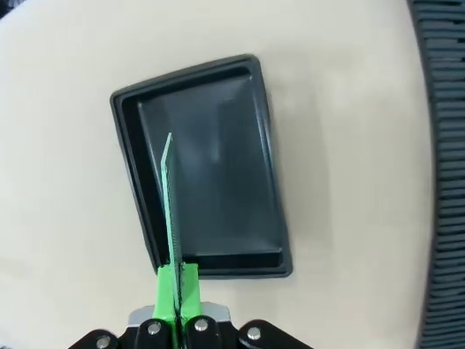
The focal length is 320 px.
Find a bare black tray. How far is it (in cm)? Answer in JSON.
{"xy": [221, 171], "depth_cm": 28.9}
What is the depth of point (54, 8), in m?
0.300
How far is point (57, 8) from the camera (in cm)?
29.9
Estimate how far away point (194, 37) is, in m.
0.261
